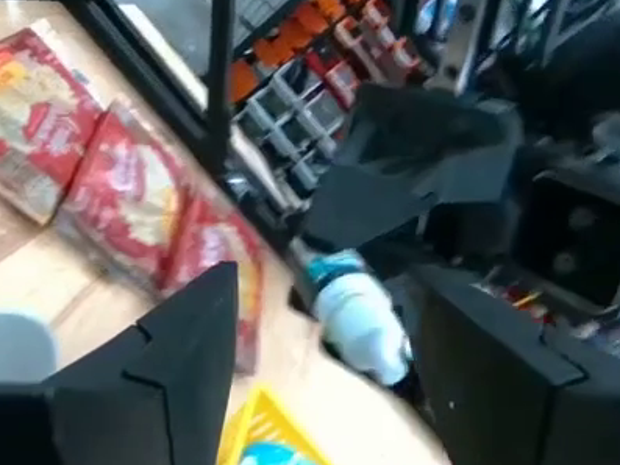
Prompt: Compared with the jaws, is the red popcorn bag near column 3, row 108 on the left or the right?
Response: Left, as far as I can tell.

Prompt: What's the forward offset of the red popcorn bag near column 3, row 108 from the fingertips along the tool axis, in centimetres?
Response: Approximately 22 cm.

